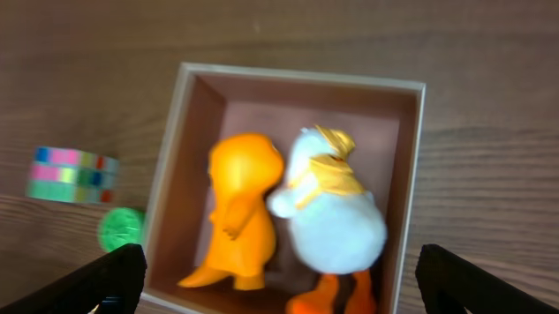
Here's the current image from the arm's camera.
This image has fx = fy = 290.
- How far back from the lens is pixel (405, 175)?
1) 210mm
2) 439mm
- 1
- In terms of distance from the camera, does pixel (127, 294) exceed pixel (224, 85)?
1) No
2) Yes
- 1
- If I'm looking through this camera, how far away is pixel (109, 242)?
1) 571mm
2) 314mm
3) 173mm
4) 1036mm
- 2
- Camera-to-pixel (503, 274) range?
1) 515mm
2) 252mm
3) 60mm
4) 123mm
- 2
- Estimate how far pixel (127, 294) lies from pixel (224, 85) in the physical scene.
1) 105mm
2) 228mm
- 2
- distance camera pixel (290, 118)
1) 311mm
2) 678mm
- 1
